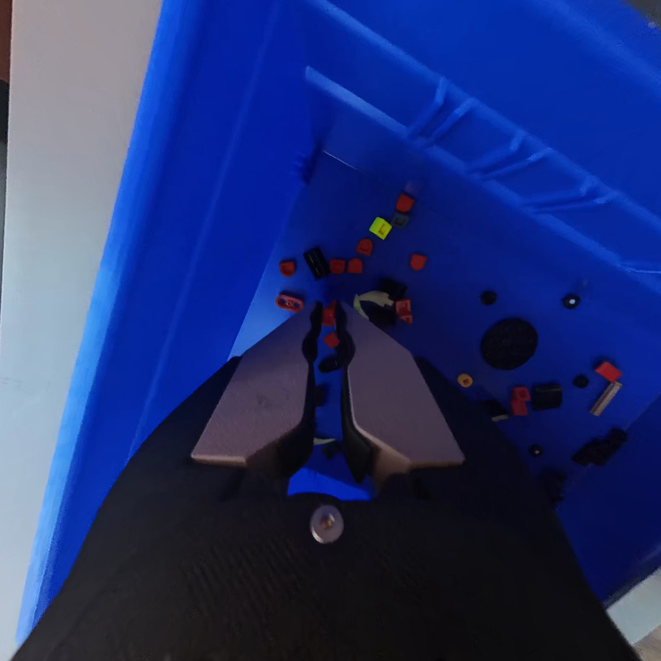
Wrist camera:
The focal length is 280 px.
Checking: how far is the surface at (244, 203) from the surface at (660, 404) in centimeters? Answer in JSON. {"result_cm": 27.0}
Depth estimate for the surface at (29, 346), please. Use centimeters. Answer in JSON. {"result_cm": 16.9}
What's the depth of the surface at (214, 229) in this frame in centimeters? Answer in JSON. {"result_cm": 8.2}
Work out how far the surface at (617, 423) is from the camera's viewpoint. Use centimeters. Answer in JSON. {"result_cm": 18.6}
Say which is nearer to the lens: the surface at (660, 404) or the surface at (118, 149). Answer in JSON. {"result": "surface at (118, 149)"}
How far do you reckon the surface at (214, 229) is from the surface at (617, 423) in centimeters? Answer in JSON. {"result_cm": 26.6}
